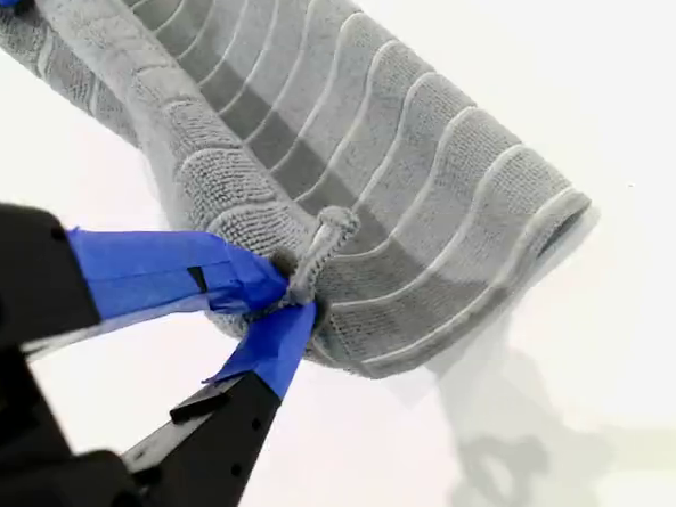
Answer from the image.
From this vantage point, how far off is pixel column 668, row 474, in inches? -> 7 in
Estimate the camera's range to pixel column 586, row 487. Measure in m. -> 0.19 m
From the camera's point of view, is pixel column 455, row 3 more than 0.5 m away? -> No
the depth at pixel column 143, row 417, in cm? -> 39 cm
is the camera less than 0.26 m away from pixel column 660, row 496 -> Yes
